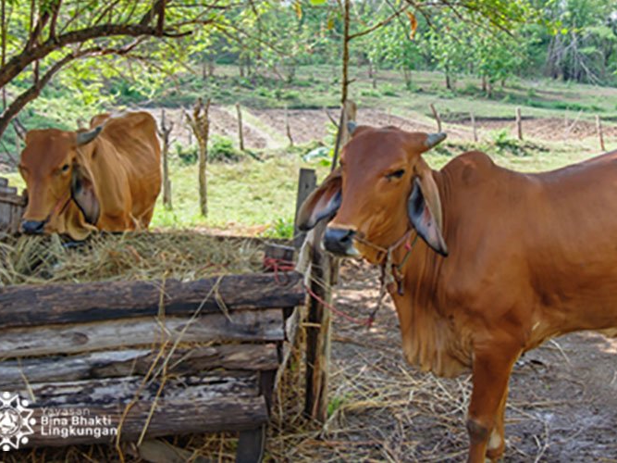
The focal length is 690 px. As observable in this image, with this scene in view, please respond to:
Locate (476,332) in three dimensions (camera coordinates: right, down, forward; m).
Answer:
(0.77, 0.46, 3.17)

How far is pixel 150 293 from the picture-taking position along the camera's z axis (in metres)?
3.05

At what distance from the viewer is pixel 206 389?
10.3ft

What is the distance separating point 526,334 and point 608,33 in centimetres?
3942

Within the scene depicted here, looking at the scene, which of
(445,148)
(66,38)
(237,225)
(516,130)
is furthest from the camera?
(516,130)

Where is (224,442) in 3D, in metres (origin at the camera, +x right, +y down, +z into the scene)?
(-0.42, 1.04, 3.41)

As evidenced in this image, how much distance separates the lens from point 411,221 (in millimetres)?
3151

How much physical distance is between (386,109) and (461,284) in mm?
24156

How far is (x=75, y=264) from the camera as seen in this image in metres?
3.65

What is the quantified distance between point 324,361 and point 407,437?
64 centimetres

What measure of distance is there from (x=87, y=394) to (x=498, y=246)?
1953 millimetres

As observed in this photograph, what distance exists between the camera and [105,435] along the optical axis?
3037 mm

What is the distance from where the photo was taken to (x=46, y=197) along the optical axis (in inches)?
179

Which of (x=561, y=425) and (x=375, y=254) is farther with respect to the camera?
(x=561, y=425)

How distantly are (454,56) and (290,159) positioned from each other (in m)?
17.1

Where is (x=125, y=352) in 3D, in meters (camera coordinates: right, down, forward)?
(-0.82, 0.54, 3.10)

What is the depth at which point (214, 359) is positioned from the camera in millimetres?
3146

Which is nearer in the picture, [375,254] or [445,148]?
[375,254]

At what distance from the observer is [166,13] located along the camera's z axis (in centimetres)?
680

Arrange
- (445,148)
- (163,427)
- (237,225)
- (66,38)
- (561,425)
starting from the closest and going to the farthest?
(163,427) < (561,425) < (66,38) < (237,225) < (445,148)

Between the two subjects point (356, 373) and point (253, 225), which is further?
point (253, 225)

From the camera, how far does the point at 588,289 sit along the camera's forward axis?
325 centimetres

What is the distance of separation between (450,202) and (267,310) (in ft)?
3.37
